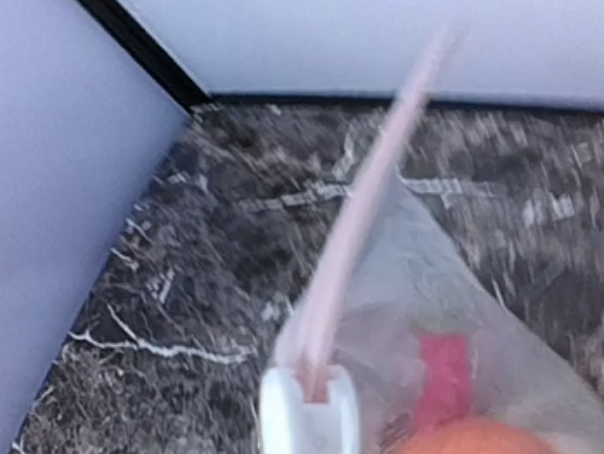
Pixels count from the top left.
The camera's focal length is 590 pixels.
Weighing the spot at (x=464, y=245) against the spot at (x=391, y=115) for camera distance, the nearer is the spot at (x=464, y=245).
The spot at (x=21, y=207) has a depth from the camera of 68cm.
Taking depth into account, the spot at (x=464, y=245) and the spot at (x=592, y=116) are 16cm apart.
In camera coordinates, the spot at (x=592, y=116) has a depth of 47cm.
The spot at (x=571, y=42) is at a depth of 44cm.
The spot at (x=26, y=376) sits 70cm from the camera.
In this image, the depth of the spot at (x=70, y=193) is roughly 72cm.
